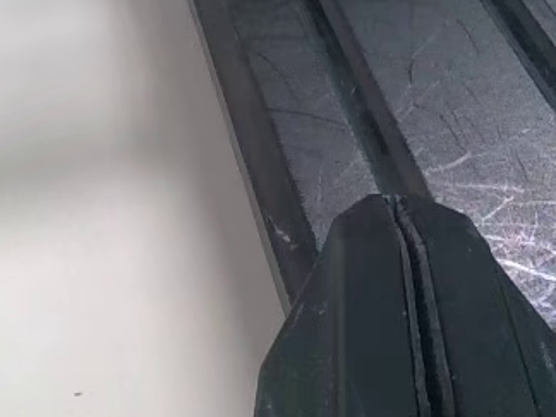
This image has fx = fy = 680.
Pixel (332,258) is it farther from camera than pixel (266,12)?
No.
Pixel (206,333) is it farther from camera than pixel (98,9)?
No.
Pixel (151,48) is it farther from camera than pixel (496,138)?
Yes.
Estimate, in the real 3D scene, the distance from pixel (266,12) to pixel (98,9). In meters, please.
0.055 m.
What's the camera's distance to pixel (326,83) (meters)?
0.120 m.
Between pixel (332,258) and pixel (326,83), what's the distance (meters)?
0.052 m.
